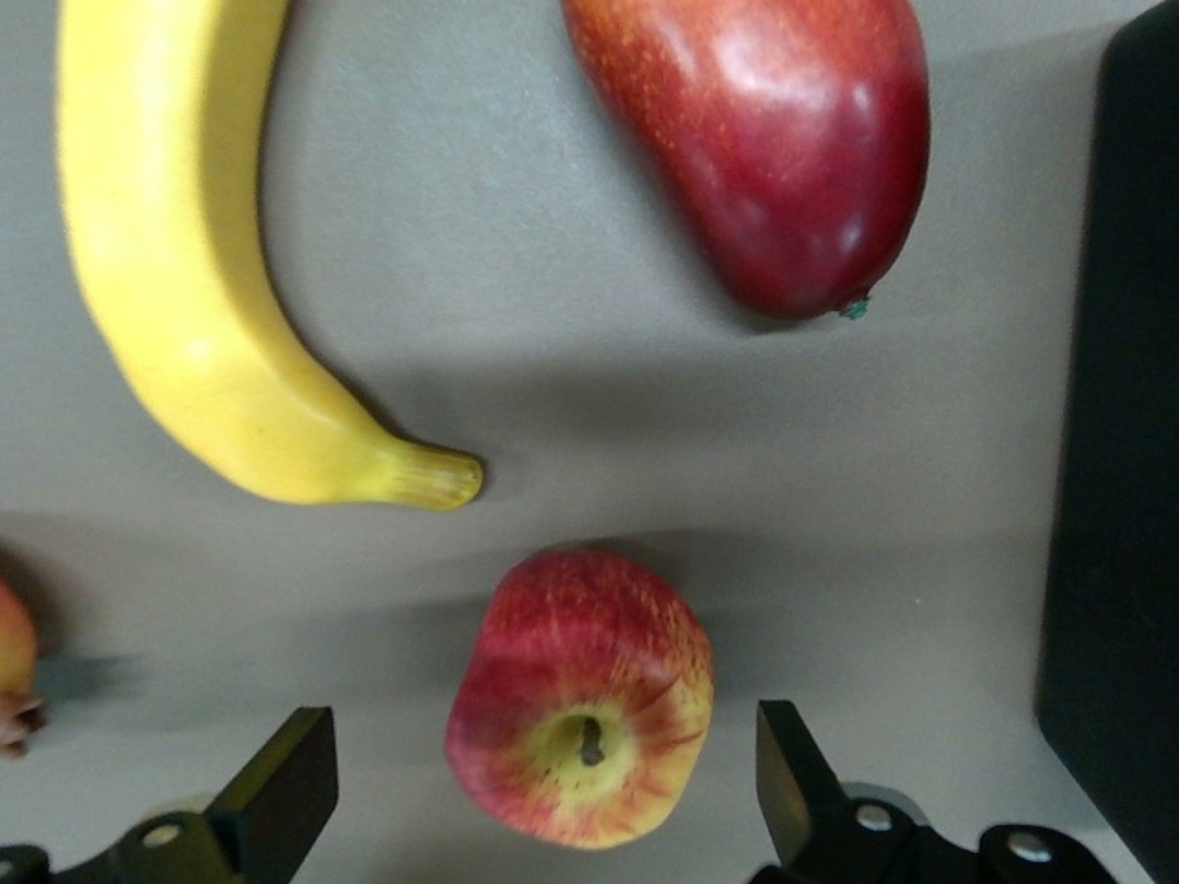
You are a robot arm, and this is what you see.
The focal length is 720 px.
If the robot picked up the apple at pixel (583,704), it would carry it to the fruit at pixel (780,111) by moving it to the right in the frame.
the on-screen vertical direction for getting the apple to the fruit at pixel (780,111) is up
